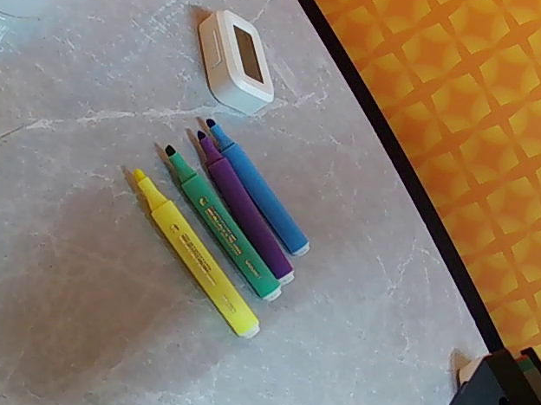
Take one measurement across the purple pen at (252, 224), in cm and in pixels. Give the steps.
True size ≈ 12.0 cm
Edge pixels: (197, 135), (287, 282)
Size in pixels = √((287 − 197)² + (282 − 135)²) = 172 px
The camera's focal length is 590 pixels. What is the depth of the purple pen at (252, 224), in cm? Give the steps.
Distance from the camera = focal length × true size / size in pixels = 590 × 12.0 / 172 = 41.2 cm
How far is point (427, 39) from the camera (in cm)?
71.8
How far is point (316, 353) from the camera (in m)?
0.408
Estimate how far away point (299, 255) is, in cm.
45.0
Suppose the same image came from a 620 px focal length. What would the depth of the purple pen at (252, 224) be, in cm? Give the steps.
Distance from the camera = focal length × true size / size in pixels = 620 × 12.0 / 172 = 43.3 cm
